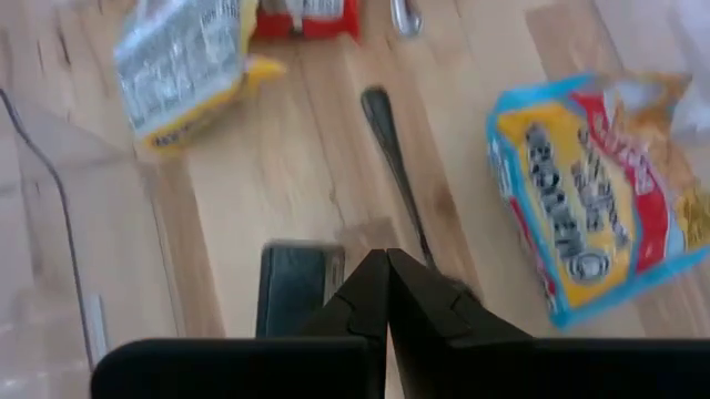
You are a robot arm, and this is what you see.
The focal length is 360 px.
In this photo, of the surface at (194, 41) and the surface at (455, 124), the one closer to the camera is the surface at (194, 41).
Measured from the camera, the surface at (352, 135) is 10.1 inches away.
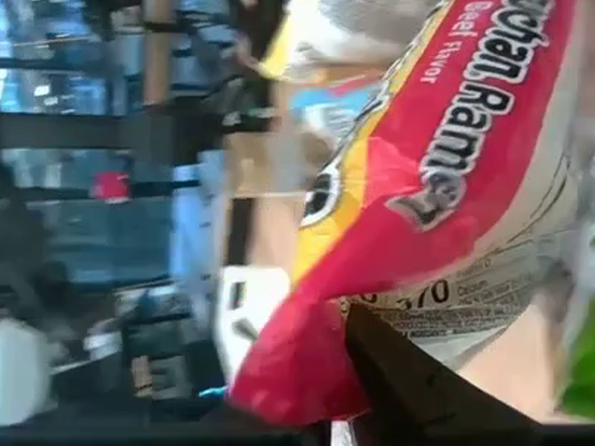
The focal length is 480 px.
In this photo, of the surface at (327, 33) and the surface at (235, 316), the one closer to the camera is the surface at (327, 33).
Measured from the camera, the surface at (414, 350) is 3.1 inches away.
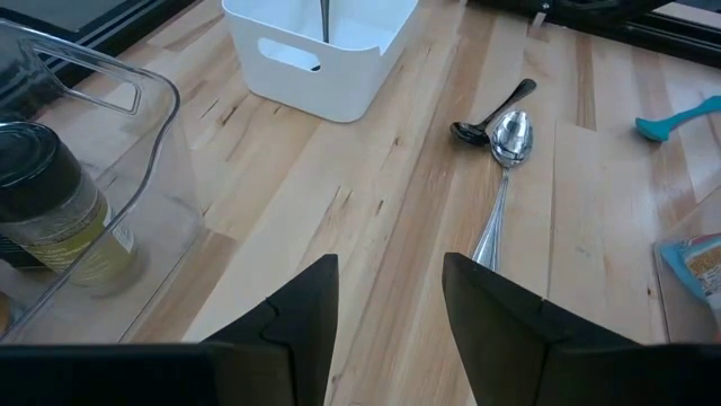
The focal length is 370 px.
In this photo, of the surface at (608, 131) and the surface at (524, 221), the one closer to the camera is the surface at (524, 221).
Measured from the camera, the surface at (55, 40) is 8.2 inches away.
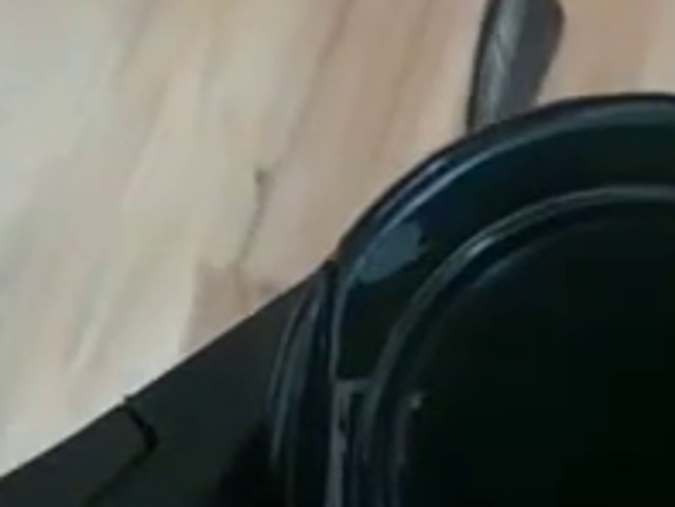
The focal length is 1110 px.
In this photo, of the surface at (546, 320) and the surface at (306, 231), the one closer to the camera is the surface at (546, 320).
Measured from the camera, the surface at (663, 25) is 10.6 inches away.
